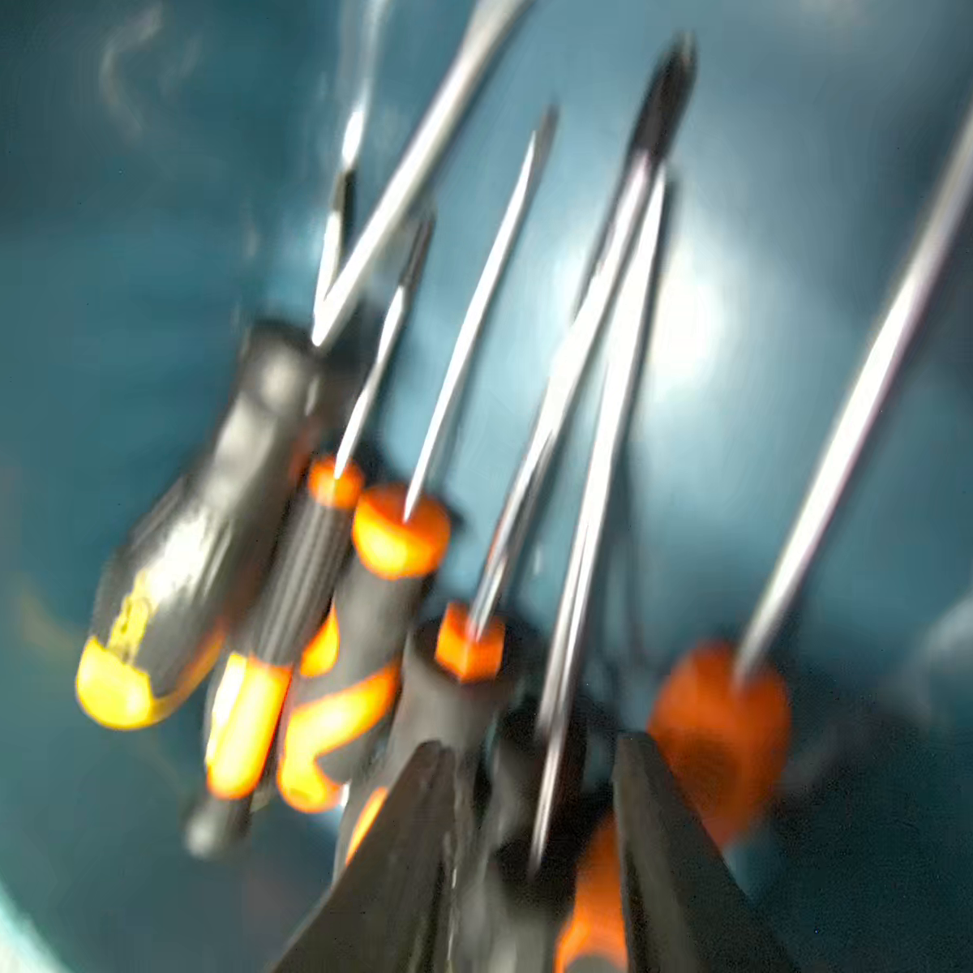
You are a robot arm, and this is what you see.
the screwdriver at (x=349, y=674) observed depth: 11.7 cm.
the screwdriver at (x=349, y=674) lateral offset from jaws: 4.4 cm left.
